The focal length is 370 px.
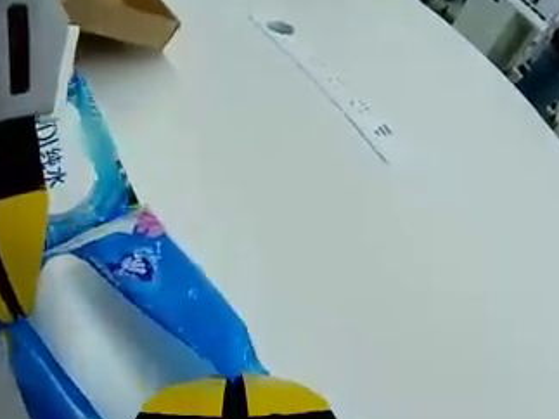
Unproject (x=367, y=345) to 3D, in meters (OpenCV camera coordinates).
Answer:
(0.067, 0.100, 0.253)

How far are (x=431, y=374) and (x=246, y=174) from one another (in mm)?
228

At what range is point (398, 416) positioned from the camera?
228 millimetres

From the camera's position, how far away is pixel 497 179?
43.9 centimetres

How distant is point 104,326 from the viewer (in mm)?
115

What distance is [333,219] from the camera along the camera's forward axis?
1.006 ft

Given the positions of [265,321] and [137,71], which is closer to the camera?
[265,321]

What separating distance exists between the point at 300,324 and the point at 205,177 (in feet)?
0.450

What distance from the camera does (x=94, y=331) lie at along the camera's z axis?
111mm

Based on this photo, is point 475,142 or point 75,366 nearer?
point 75,366

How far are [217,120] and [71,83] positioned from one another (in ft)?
0.450

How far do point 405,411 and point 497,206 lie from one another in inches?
11.51

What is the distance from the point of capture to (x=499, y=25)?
2.213 m

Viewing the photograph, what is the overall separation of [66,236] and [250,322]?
0.131 meters

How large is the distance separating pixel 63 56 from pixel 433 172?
38.8 cm

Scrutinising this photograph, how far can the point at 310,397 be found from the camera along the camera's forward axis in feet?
0.285

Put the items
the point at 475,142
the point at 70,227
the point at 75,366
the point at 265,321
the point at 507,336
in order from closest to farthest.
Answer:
the point at 75,366 < the point at 70,227 < the point at 265,321 < the point at 507,336 < the point at 475,142

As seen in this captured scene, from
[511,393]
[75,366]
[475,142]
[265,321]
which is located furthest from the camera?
[475,142]

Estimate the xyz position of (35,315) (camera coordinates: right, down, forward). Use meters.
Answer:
(-0.086, 0.038, 0.104)

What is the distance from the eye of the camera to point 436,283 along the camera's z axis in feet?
1.003

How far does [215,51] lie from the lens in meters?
0.393

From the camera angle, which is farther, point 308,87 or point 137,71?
point 308,87

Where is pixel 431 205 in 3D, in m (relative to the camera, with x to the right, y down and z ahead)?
(0.160, -0.005, 0.360)
